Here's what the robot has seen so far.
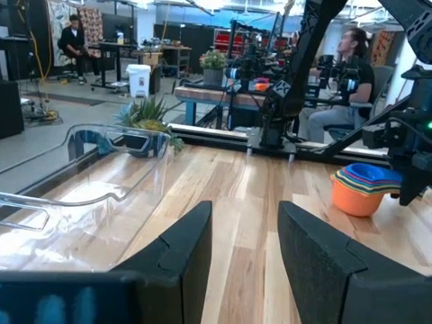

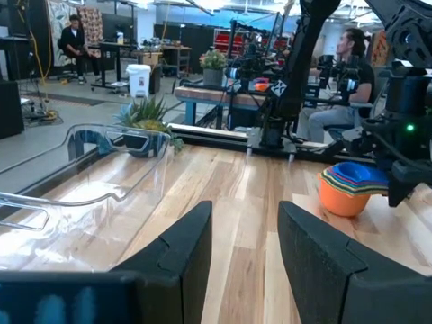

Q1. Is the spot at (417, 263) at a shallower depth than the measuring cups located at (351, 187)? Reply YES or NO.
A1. YES

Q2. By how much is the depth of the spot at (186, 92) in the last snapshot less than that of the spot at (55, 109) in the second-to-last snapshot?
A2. 219 cm

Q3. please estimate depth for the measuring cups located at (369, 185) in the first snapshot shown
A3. ~48 cm

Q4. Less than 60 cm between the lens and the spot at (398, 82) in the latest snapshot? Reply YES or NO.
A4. YES

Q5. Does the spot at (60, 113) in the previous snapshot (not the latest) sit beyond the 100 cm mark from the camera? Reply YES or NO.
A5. YES

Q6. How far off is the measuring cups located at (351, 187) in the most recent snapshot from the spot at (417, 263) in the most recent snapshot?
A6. ~14 cm

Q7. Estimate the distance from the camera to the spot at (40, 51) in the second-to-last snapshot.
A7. ~400 cm

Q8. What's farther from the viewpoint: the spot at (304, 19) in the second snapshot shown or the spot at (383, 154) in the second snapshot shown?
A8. The spot at (304, 19) in the second snapshot shown

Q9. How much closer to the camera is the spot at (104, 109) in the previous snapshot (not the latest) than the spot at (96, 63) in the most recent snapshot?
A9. 65 cm

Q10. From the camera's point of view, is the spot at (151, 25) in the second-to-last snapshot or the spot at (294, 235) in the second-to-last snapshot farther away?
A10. The spot at (151, 25) in the second-to-last snapshot

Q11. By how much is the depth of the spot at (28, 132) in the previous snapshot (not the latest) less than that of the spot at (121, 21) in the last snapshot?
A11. 125 cm

